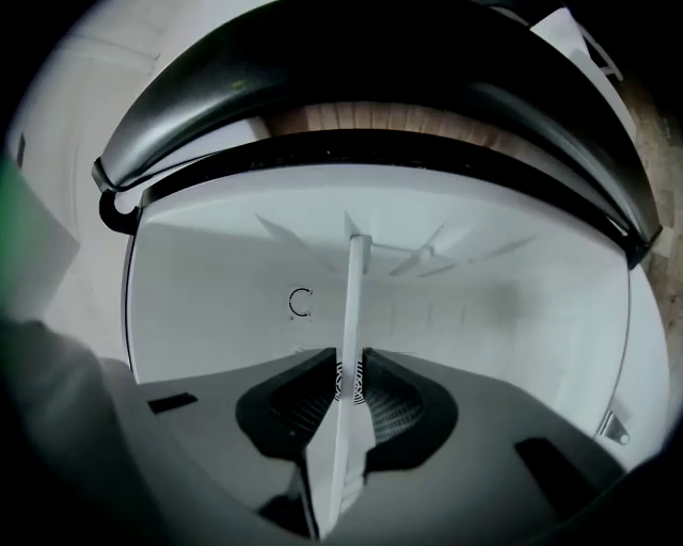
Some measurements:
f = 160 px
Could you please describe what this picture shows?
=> A wide-angle view from a gripper looks down into an open, light-coloured container with a curved black piece along its far side and a pale floor around it.
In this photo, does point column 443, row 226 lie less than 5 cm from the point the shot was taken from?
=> nope
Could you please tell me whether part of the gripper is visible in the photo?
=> Yes, it is.
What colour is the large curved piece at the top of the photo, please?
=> Black.
